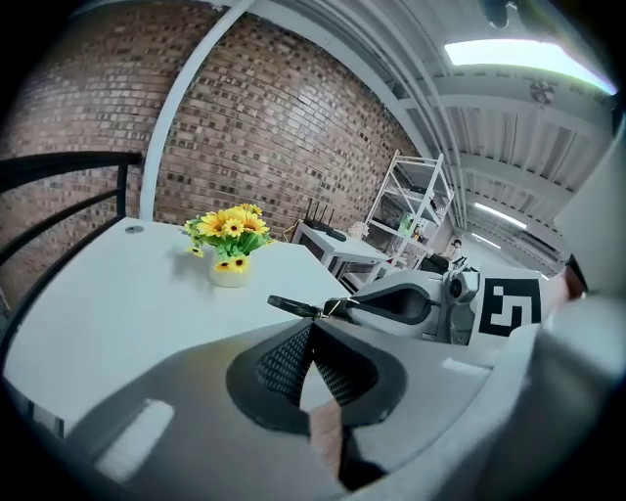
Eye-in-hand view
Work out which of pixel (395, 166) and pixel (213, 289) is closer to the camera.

The nearer one is pixel (213, 289).

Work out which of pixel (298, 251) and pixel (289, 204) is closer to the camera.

The nearer one is pixel (298, 251).

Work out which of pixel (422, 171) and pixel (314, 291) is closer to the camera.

The nearer one is pixel (314, 291).

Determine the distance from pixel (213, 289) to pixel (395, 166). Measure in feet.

Straight line: 7.3 feet.

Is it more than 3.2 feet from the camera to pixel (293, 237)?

Yes

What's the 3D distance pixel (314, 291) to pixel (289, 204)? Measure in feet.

It's about 3.3 feet.

